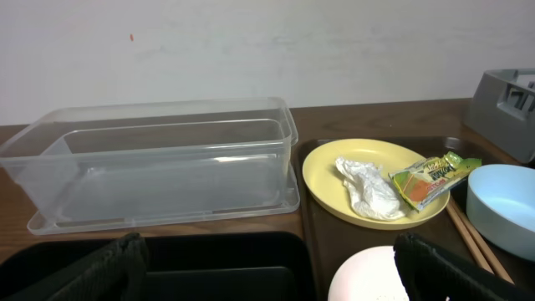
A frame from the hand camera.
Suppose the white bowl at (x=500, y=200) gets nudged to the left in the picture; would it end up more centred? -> yes
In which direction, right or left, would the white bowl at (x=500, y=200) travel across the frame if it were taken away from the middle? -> right
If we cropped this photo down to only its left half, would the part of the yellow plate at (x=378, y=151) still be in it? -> no
